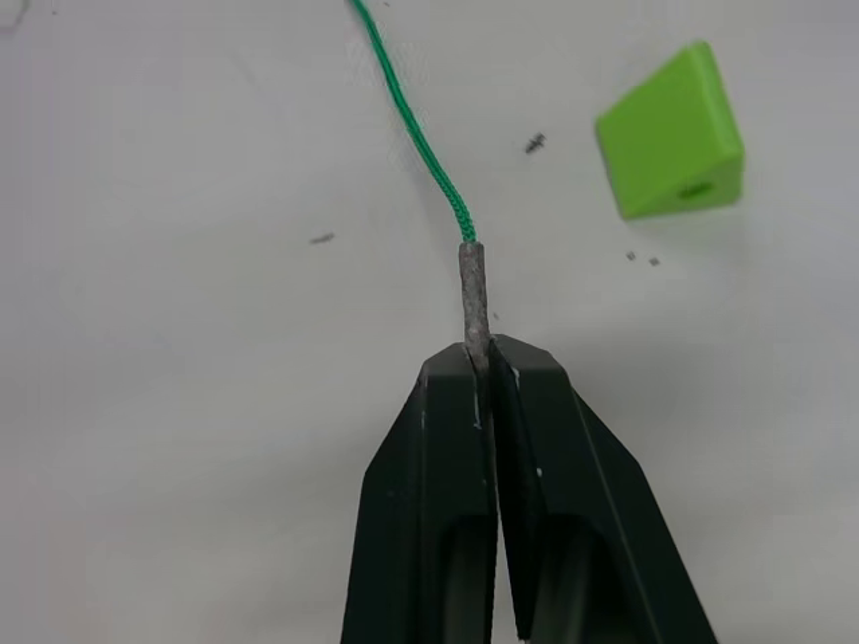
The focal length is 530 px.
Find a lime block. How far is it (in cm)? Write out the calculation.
Pixel: (671, 133)
Endpoints: (648, 77), (691, 210)
Size in pixels = √((691 − 648)² + (210 − 77)²) = 140 px
Physical size ≈ 3.5 cm
Distance from the camera = focal length × physical size / size in pixels = 530 × 3.5 / 140 = 13.2 cm
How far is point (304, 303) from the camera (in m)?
0.127
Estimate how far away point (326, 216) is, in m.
0.134
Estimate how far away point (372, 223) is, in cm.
13.3
